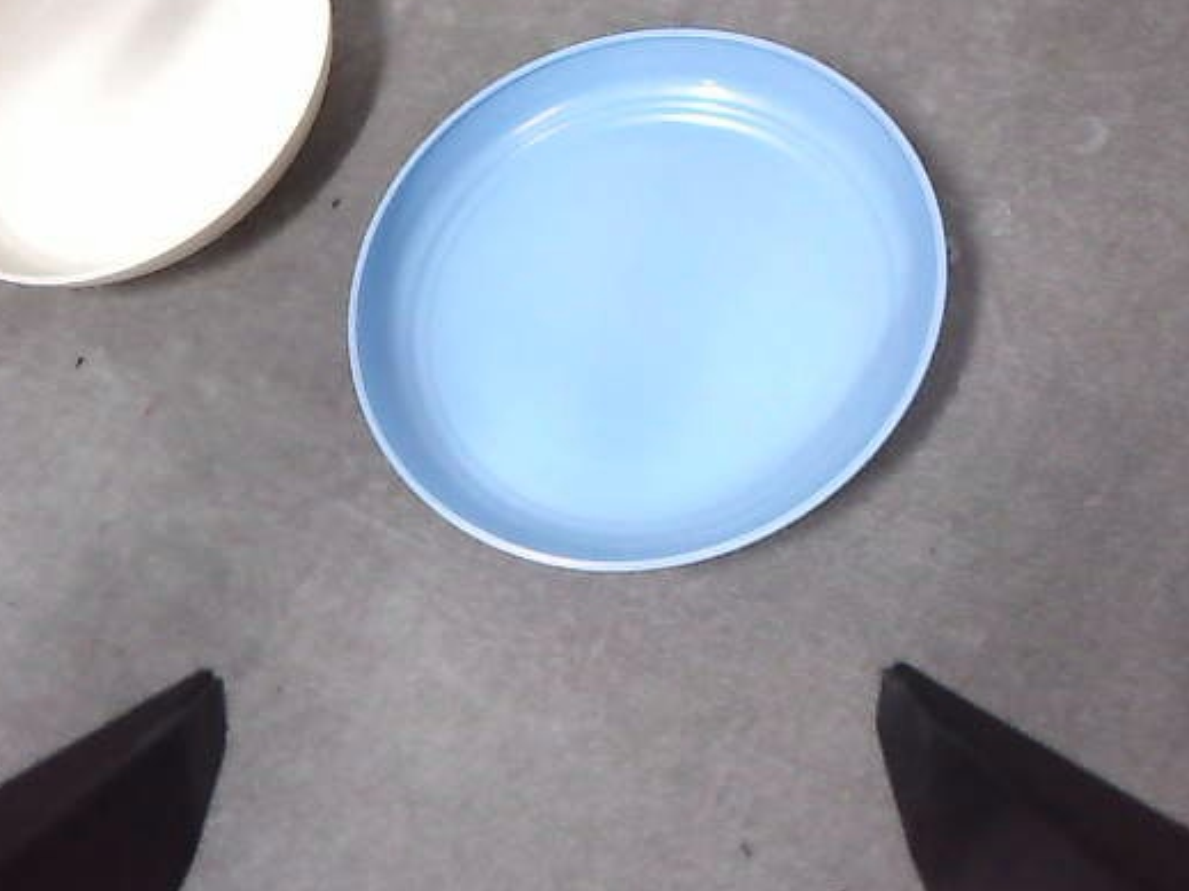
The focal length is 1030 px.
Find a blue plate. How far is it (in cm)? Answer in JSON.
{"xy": [647, 294], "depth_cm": 36.2}
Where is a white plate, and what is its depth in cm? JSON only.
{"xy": [122, 92], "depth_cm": 45.3}
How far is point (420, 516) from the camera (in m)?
0.362
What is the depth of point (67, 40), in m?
0.468
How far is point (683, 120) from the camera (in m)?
0.379
